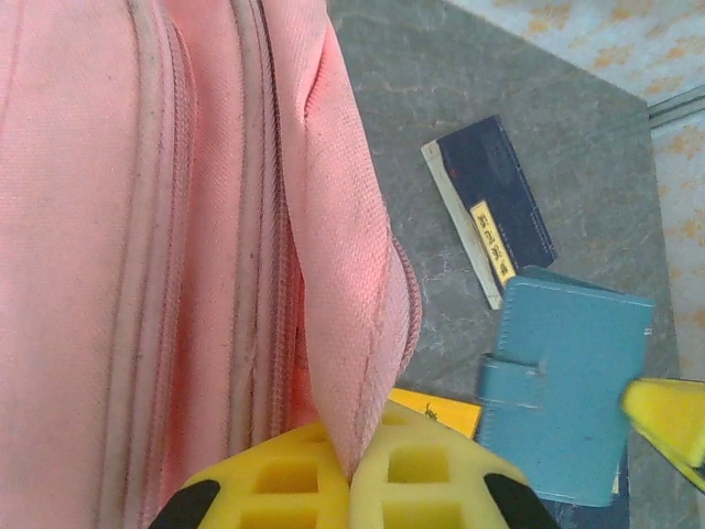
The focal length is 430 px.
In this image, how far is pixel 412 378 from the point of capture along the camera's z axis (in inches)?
15.39

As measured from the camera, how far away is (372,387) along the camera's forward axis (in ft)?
0.235

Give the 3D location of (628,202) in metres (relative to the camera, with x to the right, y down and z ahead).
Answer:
(0.417, -0.094, 0.637)

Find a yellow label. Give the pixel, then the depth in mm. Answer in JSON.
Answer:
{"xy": [492, 241], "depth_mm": 453}

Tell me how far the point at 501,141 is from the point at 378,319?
47.2 centimetres

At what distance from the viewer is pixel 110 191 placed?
0.106 m

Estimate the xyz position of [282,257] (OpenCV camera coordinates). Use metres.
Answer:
(-0.016, -0.002, 0.106)

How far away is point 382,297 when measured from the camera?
0.076 m

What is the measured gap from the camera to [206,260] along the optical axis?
10.8cm

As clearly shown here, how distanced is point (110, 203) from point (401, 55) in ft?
1.318

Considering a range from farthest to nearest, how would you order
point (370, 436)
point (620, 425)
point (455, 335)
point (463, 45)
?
point (463, 45)
point (455, 335)
point (620, 425)
point (370, 436)

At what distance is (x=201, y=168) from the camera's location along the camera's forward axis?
0.112m

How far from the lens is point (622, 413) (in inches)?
8.35

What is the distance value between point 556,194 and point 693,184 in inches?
12.91

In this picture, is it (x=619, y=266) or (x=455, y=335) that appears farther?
(x=619, y=266)

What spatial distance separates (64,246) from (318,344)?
72 millimetres

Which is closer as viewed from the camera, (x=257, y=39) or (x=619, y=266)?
(x=257, y=39)

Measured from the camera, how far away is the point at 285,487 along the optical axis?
0.072 m
